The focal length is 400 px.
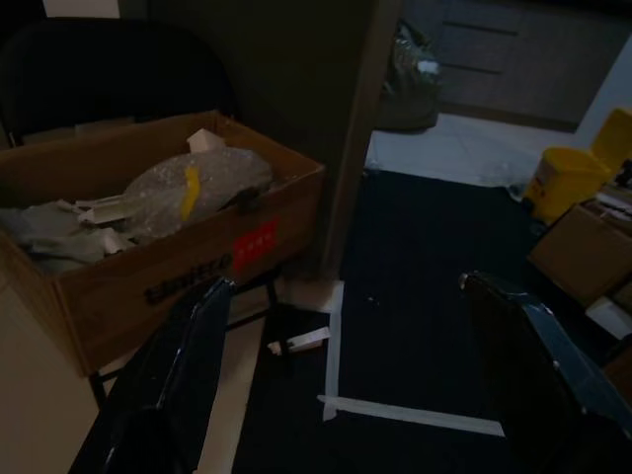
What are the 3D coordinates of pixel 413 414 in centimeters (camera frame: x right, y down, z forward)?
(20.8, 39.9, 89.9)

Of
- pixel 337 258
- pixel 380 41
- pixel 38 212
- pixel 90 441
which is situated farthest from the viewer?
pixel 337 258

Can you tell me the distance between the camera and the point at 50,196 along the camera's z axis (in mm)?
617

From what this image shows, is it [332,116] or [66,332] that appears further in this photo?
[332,116]

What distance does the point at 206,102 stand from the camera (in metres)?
0.815

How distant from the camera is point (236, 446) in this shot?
807 millimetres

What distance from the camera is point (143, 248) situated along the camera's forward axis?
459 millimetres

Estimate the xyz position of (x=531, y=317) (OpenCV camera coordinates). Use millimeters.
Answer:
(42, 16, 81)

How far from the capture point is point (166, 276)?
1.668ft

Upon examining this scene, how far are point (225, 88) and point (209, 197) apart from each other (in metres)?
0.411

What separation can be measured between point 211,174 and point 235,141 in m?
0.295

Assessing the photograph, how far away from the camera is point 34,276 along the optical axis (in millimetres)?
432

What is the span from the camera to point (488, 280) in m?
0.101

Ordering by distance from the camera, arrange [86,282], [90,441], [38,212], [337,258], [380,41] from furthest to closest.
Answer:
1. [337,258]
2. [380,41]
3. [38,212]
4. [86,282]
5. [90,441]

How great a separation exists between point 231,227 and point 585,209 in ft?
3.676

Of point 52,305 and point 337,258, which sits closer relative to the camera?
point 52,305

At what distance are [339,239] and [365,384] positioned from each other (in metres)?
0.380

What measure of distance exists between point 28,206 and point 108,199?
107mm

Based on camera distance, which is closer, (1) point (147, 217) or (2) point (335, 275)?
(1) point (147, 217)

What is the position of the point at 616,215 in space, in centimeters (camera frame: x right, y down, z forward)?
(84.7, -5.5, 115.2)

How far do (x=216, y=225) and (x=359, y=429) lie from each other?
582mm

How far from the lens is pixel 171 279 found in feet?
1.700

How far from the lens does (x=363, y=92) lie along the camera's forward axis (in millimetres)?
871
